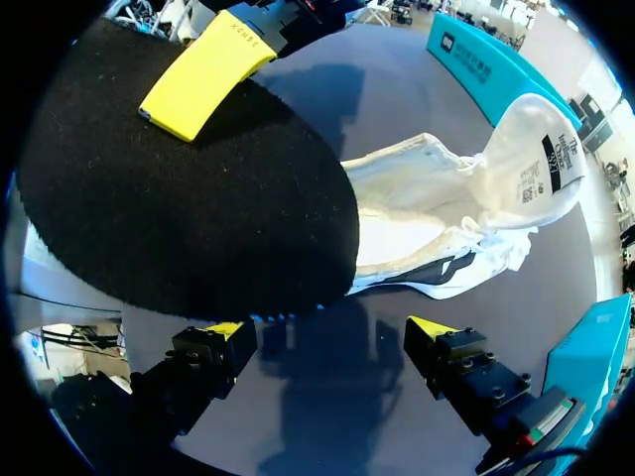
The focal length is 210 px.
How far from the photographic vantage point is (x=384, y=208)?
0.179 meters

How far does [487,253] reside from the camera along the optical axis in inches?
5.52

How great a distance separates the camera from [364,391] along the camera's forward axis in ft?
0.535

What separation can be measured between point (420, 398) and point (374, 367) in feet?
0.221

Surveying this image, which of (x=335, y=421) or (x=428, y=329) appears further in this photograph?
(x=335, y=421)

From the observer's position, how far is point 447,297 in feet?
0.608

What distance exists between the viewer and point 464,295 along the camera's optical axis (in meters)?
0.185

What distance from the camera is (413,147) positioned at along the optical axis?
100 mm

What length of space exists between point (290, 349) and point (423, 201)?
182 mm

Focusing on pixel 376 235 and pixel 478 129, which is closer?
pixel 376 235

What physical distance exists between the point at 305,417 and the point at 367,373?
0.081 metres

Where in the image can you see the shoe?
(446, 208)

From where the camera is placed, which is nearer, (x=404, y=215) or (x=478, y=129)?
(x=404, y=215)

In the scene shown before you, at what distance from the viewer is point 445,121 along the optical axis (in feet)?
0.828

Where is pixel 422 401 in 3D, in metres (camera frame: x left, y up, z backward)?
(-0.094, -0.164, -0.156)

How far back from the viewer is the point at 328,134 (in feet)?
0.790

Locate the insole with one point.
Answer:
(190, 198)

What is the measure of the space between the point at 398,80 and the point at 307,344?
16.99 inches

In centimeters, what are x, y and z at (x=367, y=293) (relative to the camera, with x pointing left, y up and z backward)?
(-3.4, -4.6, -18.9)
